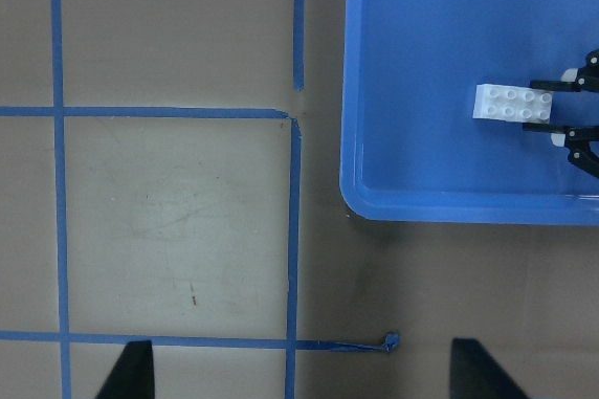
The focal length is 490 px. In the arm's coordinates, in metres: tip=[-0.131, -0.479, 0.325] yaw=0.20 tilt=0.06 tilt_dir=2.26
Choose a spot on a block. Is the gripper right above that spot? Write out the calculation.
Block: at (505, 103)
Where the gripper would land: (291, 207)
Error right in the picture ≈ 0.201 m
Error up in the picture ≈ 0.098 m
Picture right, in the arm's axes = (cos(yaw), sin(yaw)) = (cos(0.20), sin(0.20)) = (0.980, 0.199)
Picture up, in the arm's axes = (-sin(yaw), cos(yaw)) = (-0.199, 0.980)
Move = error right × picture right + error up × picture up = 0.201 × (0.980, 0.199) + 0.098 × (-0.199, 0.980) = (0.177, 0.136) m
New position = tip + move = (-0.131, -0.479) + (0.177, 0.136) = (0.046, -0.343) m
Distance to move = √(0.177² + 0.136²) = 0.223 m
Lined up (within 0.02 m)? 0.223 ≥ 0.02, so no
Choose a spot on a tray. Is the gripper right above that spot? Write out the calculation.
Tray: at (456, 10)
Where the gripper would land: (291, 207)
Error right in the picture ≈ 0.162 m
Error up in the picture ≈ 0.188 m
Picture right, in the arm's axes = (cos(yaw), sin(yaw)) = (cos(0.20), sin(0.20)) = (0.980, 0.199)
Picture up, in the arm's axes = (-sin(yaw), cos(yaw)) = (-0.199, 0.980)
Move = error right × picture right + error up × picture up = 0.162 × (0.980, 0.199) + 0.188 × (-0.199, 0.980) = (0.121, 0.216) m
New position = tip + move = (-0.131, -0.479) + (0.121, 0.216) = (-0.010, -0.263) m
Distance to move = √(0.121² + 0.216²) = 0.248 m
Lined up (within 0.02 m)? 0.248 ≥ 0.02, so no
